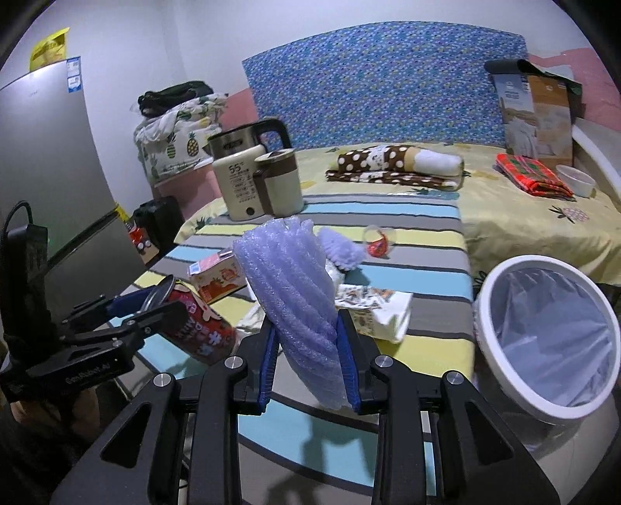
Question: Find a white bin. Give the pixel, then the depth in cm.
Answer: (483,322), 18.1 cm

